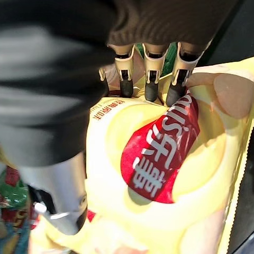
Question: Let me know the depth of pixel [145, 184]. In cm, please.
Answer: 11.4 cm

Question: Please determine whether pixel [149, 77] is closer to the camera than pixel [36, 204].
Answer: No

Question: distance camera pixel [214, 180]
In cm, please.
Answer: 11.4 cm

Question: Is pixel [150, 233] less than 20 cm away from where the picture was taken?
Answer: Yes

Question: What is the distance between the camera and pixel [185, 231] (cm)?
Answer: 11.5 cm

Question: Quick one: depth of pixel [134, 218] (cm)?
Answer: 12.1 cm

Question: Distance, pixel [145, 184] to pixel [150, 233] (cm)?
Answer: 3.9 cm

